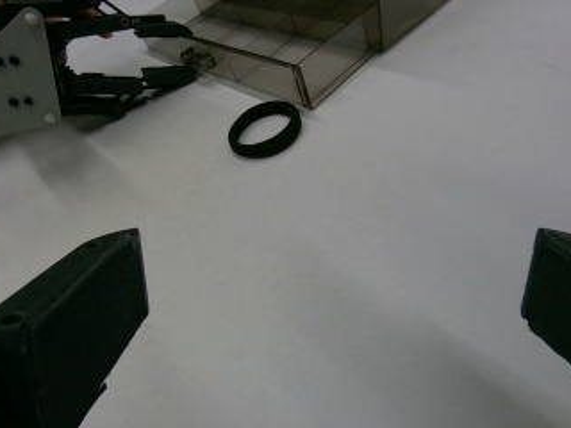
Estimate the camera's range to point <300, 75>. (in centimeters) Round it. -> Roughly 22 centimeters from the viewpoint.
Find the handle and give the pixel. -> <198, 57>
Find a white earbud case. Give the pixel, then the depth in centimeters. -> I can't see the white earbud case here.
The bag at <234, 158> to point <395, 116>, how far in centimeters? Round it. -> No bag in view, so I can't say.
